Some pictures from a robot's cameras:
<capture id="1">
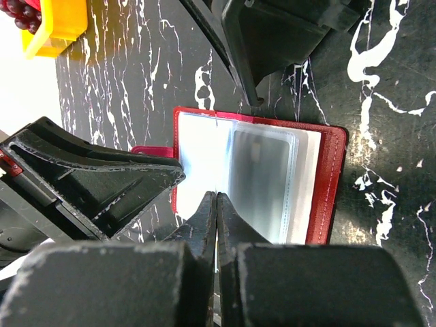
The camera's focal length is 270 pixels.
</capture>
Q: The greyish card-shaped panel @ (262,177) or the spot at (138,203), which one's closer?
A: the greyish card-shaped panel @ (262,177)
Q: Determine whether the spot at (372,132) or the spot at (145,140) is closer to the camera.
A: the spot at (372,132)
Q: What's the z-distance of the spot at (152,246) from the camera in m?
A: 0.035 m
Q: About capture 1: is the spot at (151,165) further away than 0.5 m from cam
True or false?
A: false
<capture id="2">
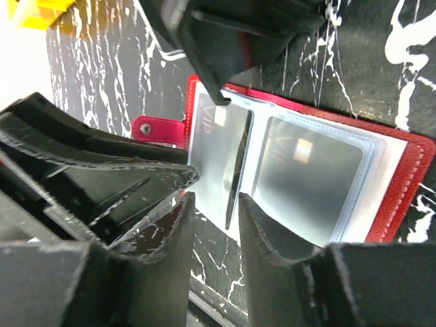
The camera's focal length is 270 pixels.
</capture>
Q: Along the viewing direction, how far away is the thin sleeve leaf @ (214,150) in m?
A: 0.184 m
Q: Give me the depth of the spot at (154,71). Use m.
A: 0.252 m
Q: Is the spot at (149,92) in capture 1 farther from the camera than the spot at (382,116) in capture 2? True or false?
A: true
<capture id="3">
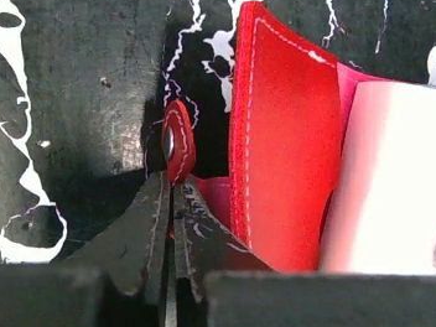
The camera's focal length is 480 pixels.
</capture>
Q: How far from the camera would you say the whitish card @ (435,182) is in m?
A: 0.135 m
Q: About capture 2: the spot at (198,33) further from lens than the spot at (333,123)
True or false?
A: false
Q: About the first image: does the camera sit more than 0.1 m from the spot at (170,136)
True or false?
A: true
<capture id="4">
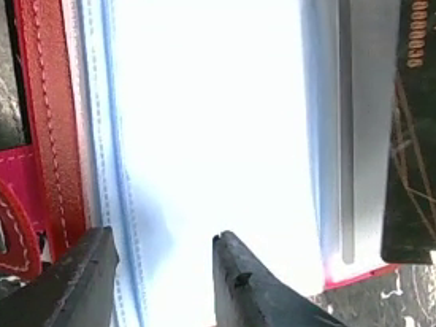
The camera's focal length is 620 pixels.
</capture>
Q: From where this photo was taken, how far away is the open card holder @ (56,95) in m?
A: 0.136 m
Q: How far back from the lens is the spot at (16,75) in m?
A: 0.139 m
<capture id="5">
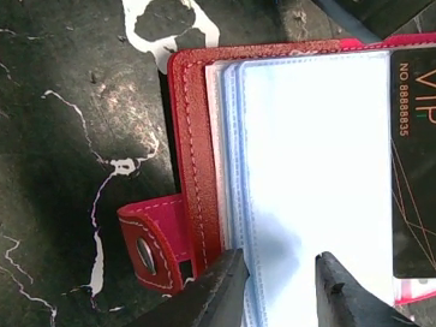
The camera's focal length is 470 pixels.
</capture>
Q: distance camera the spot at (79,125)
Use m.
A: 0.136 m
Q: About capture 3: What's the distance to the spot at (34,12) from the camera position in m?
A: 0.135 m
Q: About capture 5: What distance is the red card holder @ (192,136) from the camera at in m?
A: 0.139 m
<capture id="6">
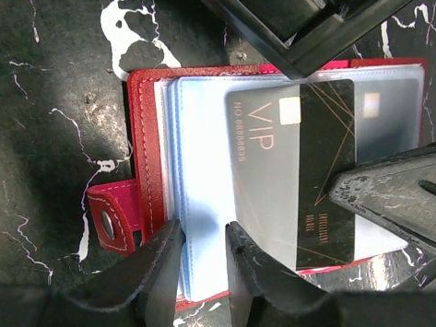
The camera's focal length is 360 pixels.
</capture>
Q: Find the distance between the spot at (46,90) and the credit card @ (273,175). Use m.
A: 0.095 m
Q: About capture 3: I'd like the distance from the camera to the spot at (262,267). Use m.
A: 0.085 m
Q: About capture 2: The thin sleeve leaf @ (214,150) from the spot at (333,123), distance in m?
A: 0.083 m
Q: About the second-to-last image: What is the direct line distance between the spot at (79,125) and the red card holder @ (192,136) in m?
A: 0.031 m
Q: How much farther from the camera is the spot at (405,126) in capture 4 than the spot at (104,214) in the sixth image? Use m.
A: 0.030 m
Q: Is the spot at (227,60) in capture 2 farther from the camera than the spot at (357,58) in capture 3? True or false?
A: false
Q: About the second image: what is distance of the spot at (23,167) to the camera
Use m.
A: 0.142 m
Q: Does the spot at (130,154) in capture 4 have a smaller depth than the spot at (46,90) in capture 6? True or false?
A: false
